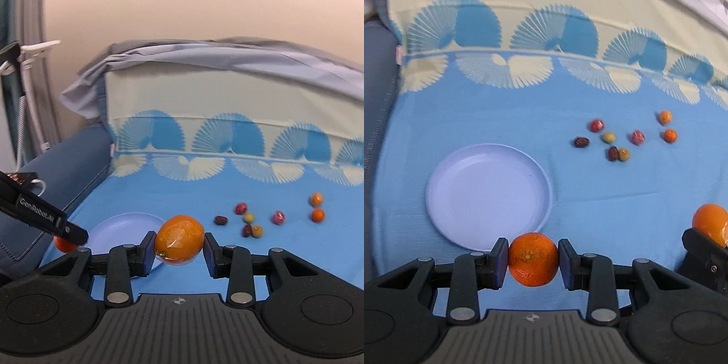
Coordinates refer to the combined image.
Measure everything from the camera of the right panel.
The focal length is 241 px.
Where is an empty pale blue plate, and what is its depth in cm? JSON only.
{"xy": [489, 196], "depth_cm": 39.0}
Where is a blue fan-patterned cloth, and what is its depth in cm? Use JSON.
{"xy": [638, 180], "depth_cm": 46.0}
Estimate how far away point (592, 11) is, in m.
0.555
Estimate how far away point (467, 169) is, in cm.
40.7
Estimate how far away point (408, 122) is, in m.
0.457
